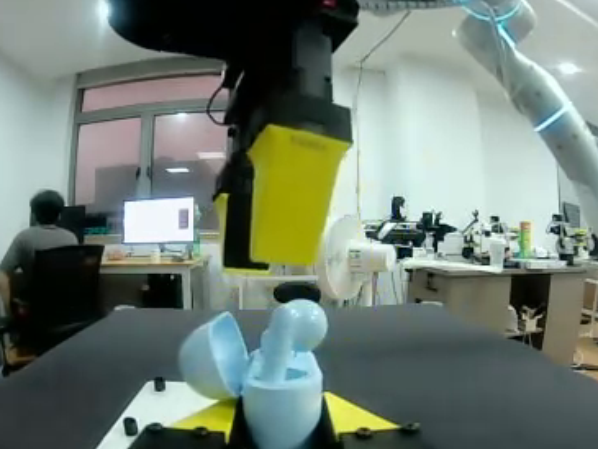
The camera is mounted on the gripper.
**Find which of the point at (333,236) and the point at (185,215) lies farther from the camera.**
It would be the point at (185,215).

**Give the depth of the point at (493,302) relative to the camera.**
4.6 feet.

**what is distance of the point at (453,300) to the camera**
It's about 4.6 feet away.

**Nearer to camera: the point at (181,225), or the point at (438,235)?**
The point at (438,235), by the look of it.

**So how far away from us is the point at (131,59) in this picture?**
I'd say 8.6 feet.

